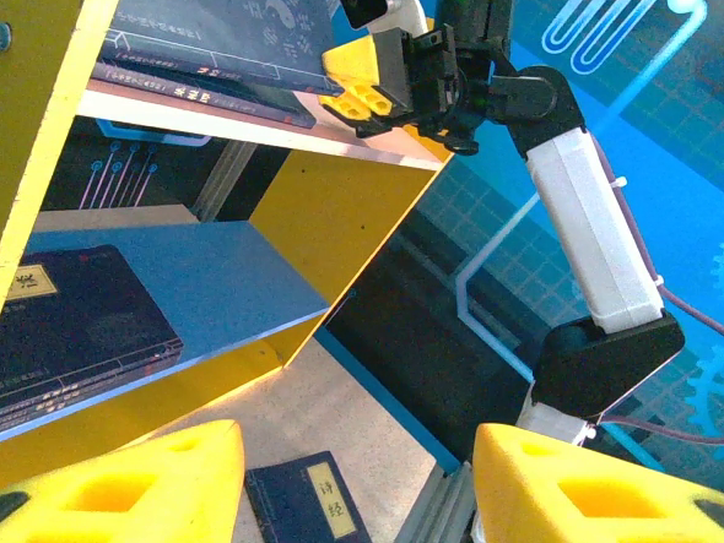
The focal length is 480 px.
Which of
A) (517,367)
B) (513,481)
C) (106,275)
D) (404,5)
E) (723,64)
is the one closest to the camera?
(513,481)

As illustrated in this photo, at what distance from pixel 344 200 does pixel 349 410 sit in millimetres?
351

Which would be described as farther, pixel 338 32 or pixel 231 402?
pixel 338 32

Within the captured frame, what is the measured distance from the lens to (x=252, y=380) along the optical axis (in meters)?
0.698

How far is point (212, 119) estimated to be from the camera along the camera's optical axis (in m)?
0.256

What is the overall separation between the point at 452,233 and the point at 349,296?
0.237 meters

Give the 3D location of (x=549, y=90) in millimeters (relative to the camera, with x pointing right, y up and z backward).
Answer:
(152, 147, -389)

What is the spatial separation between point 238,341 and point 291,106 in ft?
0.989

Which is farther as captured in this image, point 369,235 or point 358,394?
point 358,394

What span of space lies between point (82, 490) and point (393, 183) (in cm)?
61.3

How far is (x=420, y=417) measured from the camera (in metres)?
0.914

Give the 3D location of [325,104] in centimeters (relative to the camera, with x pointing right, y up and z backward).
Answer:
(-2.8, 12.7, -36.4)

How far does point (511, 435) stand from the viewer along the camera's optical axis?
0.268 feet

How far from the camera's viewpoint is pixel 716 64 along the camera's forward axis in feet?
2.107

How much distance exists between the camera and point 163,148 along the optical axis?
82.9 cm

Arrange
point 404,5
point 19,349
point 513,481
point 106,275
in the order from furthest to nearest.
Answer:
point 106,275
point 404,5
point 19,349
point 513,481

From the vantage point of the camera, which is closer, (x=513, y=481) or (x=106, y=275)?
(x=513, y=481)

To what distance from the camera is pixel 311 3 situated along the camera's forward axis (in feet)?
1.061

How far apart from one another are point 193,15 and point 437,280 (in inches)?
26.70

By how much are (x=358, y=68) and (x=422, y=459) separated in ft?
2.224

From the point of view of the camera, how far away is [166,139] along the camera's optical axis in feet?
2.684

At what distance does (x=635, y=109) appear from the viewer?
688mm

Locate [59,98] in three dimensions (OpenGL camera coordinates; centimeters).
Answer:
(-11.9, 6.8, -18.3)
